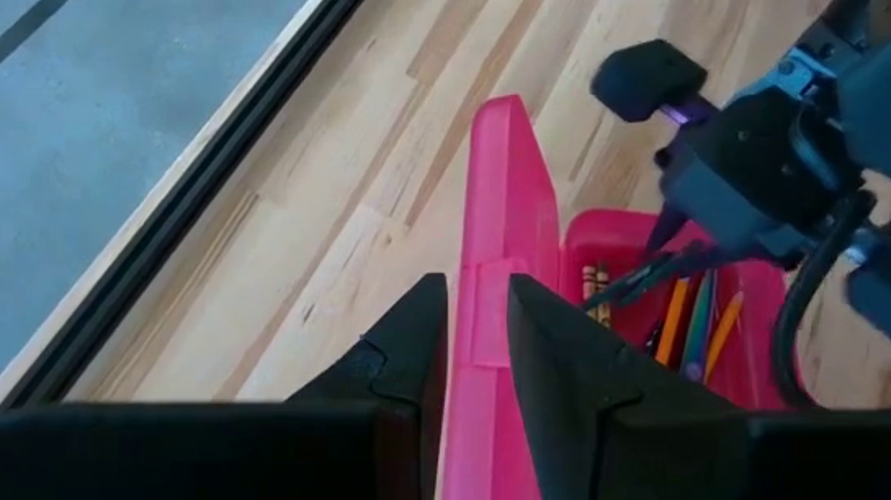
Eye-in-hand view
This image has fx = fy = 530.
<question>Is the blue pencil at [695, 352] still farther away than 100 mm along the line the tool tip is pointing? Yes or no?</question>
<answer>Yes</answer>
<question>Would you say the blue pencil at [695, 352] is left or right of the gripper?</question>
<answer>right</answer>
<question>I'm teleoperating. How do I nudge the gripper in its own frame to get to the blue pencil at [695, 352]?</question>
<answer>158 mm to the right; 146 mm down; 193 mm forward</answer>
